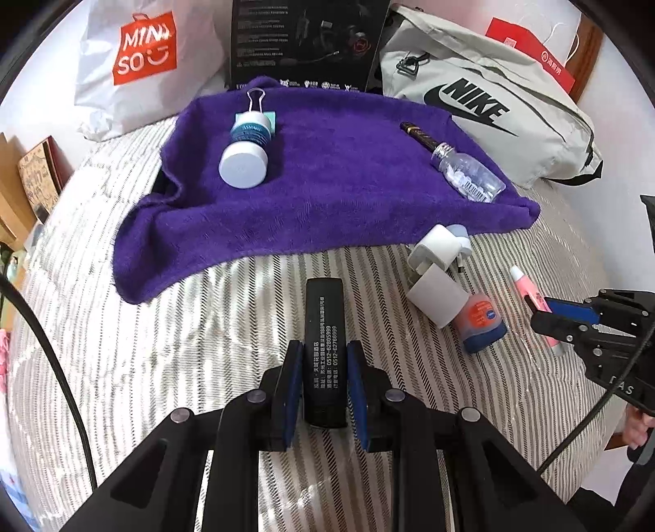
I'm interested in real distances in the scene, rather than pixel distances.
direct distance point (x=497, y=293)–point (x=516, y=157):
24.3 cm
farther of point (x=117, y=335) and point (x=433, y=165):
point (x=433, y=165)
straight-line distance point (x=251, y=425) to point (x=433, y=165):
28.1 cm
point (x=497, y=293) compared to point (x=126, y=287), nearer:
point (x=126, y=287)
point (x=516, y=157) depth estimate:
24.7 cm
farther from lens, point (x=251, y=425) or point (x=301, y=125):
point (x=301, y=125)
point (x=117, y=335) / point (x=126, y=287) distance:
3.5 cm
